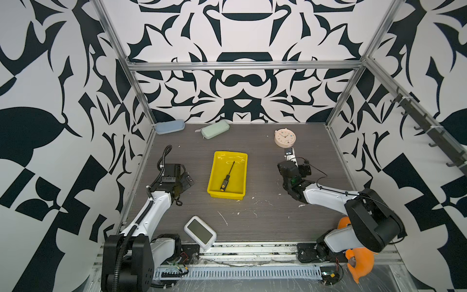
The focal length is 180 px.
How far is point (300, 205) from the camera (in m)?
0.884
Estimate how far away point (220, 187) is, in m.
0.917
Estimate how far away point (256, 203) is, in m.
0.892
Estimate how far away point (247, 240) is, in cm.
79.1
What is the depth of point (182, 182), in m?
0.803
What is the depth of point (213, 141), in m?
1.158
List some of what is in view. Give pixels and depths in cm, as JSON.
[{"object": "blue pencil case", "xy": [163, 128], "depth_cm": 118.8}, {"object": "pink round clock", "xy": [284, 138], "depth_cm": 112.3}, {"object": "green pencil case", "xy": [210, 131], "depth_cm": 116.7}, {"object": "white digital display device", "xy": [197, 231], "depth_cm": 77.2}]
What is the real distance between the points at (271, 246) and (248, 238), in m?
0.099
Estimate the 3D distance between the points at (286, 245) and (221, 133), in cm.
70.1
